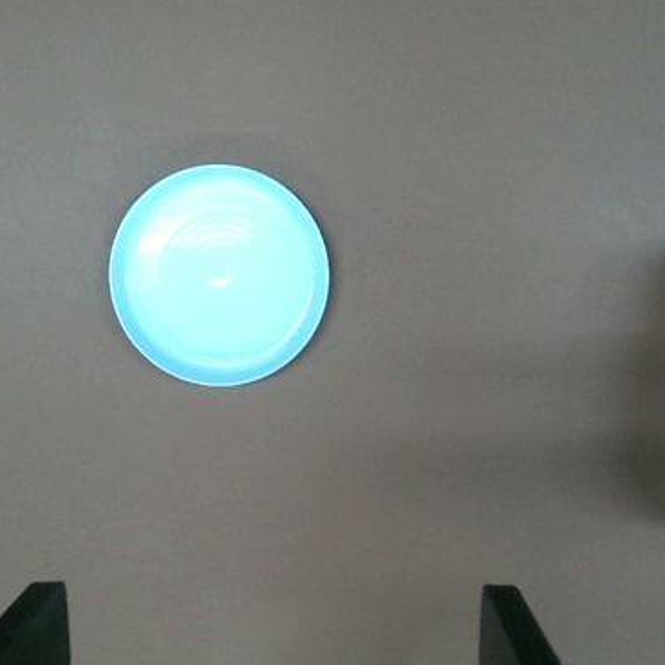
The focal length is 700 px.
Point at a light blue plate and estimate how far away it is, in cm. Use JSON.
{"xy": [217, 270], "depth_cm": 59.9}
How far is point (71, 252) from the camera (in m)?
0.606
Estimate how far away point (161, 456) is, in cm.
62.6
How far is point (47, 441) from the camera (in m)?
0.624
